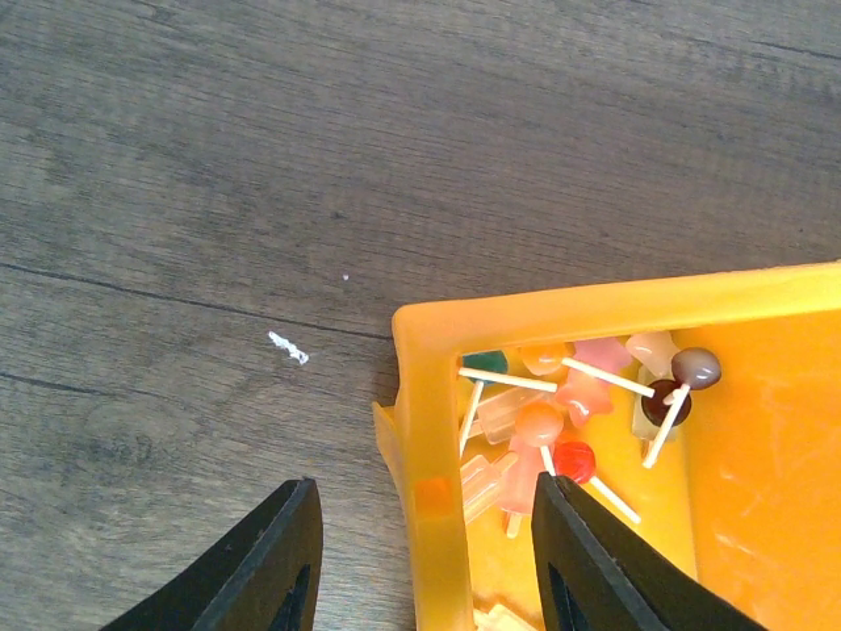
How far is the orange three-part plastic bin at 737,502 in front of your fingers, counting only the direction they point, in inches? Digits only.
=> 2
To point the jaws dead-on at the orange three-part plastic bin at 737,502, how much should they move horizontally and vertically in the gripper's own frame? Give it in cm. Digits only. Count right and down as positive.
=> (10, 5)
